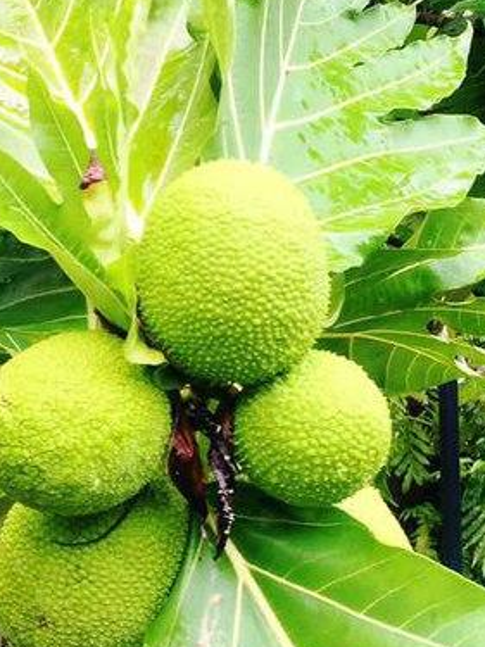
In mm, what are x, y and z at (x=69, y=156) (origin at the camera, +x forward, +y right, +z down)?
(640, -97, -93)

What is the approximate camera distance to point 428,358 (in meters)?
0.78

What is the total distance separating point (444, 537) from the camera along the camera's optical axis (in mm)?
2114

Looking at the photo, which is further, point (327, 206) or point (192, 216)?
point (327, 206)

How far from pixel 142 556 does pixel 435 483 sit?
8.13m

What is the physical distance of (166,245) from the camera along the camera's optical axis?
0.63 m

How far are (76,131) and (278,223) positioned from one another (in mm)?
129

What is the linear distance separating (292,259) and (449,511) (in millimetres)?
1445

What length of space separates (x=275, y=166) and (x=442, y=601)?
0.97 ft

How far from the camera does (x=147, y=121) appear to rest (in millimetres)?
705

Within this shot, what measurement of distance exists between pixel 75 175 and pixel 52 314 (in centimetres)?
13

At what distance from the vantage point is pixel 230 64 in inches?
27.3

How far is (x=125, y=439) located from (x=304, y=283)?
0.13 m

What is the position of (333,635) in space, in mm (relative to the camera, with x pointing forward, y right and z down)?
(631, 51, 174)

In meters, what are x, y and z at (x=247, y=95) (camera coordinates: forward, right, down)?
(0.75, 0.00, -0.15)

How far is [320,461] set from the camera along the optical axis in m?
0.63

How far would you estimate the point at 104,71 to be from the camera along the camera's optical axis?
0.71 meters

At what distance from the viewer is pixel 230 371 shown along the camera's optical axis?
0.63 meters

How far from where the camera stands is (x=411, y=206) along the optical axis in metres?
0.73

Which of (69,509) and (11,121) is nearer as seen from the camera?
(69,509)
